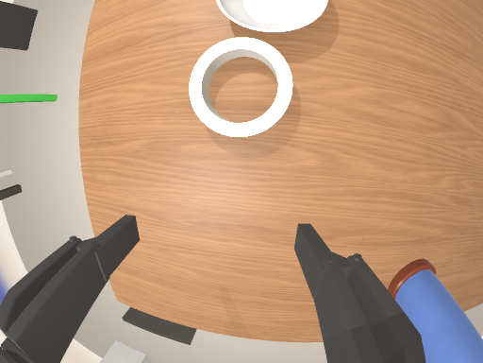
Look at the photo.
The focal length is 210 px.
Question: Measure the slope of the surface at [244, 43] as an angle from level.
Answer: about 1 degree

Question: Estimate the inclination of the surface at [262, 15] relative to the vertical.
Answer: about 89 degrees

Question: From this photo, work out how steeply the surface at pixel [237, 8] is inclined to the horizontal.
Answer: about 45 degrees

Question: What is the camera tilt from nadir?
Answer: about 17 degrees

